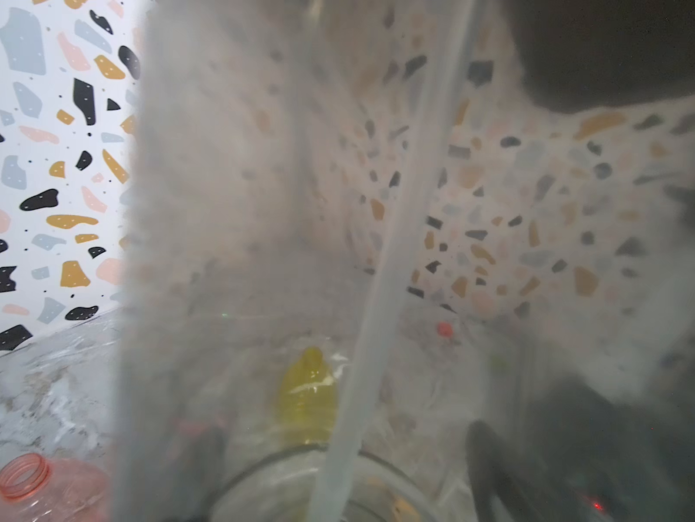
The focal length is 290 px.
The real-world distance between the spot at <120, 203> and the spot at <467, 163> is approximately 62.8 centimetres.
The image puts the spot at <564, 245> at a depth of 47.0 centimetres.
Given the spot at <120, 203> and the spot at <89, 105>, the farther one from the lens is the spot at <120, 203>.
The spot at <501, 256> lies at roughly 51.9 centimetres from the camera.
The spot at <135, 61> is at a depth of 50.0 centimetres.
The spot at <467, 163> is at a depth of 50.1 centimetres.
